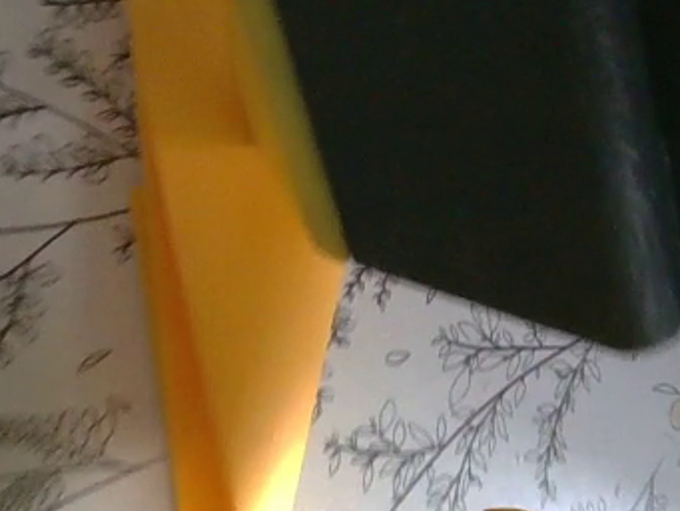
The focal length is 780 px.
Estimate the distance between the camera and the spot at pixel (54, 104). Give it in m. No need to be exact. Format: JSON
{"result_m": 0.12}
Estimate the distance between the camera and the spot at pixel (232, 156). Give it in m. No need to be exact. Format: JSON
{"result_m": 0.13}
Estimate the distance between the camera and the spot at pixel (338, 504). Give it in m. No need to be exact. Format: JSON
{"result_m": 0.15}
Estimate the distance between the camera and the spot at pixel (172, 288). Give it in m. No need to be exact. Format: JSON
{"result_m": 0.12}
Estimate the distance between the camera and the spot at pixel (132, 382). Give it in m. No need to be exact. Format: JSON
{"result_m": 0.13}
